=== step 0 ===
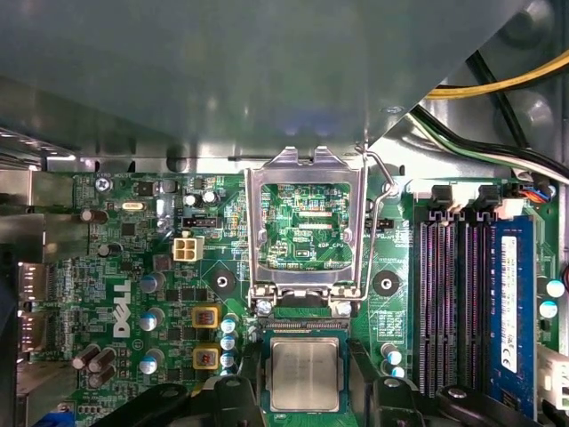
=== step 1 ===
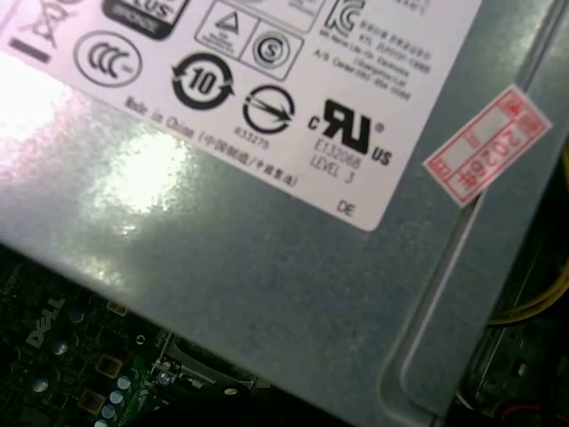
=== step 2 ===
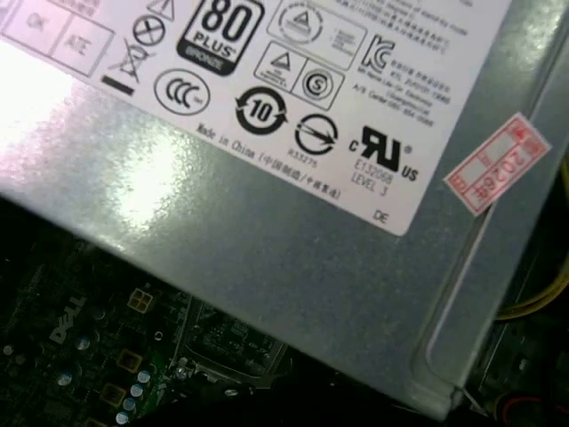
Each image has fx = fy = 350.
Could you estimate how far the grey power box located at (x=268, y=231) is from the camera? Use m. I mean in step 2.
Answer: 0.047
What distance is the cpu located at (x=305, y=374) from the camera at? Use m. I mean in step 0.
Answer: 0.152
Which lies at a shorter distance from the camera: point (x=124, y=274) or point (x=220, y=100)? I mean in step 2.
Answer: point (x=220, y=100)
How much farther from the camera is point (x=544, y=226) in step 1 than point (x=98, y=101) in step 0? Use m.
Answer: 0.102
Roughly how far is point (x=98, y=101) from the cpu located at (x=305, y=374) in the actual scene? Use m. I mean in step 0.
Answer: 0.129
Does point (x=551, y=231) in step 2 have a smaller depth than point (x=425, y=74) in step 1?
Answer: No
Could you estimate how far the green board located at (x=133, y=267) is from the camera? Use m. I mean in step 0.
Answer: 0.162
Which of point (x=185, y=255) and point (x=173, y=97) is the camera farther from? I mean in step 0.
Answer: point (x=185, y=255)
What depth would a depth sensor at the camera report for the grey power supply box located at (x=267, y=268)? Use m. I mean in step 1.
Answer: 0.039
